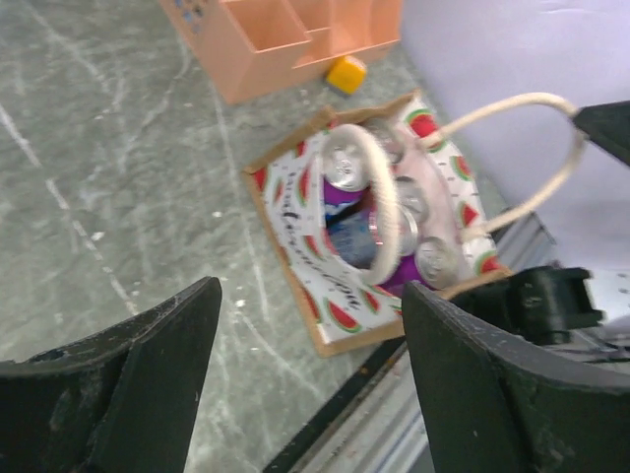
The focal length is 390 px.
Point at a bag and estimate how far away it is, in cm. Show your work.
Pixel: (348, 312)
Endpoints: (392, 102), (470, 288)
Size in the image = √((470 - 392)² + (288 - 102)²) = 202 px
Real size ≈ 19.4 cm
Depth = focal length × real size / size in the image = 390 × 19.4 / 202 = 37.5 cm
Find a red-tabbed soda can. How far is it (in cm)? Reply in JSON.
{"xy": [431, 266], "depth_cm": 36.4}
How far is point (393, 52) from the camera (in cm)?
65.9
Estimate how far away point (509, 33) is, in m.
0.603
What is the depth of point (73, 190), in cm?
33.7
